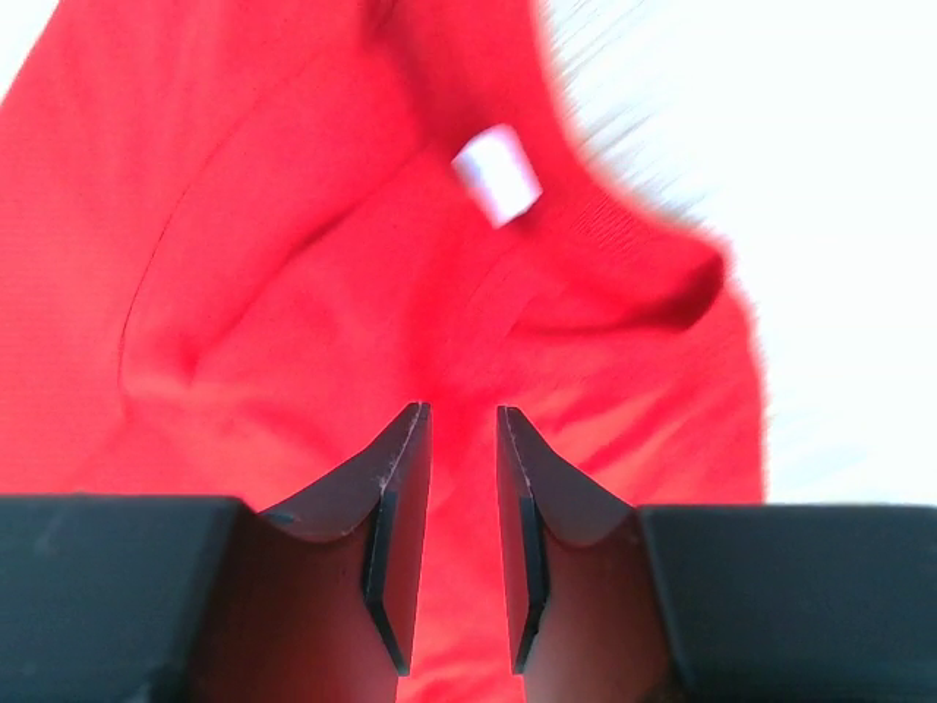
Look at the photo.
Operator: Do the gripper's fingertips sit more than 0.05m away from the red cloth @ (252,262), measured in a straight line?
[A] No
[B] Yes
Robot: B
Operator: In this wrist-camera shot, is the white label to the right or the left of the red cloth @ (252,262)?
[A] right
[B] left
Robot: A
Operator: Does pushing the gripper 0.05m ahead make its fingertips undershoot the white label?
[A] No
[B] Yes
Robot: B
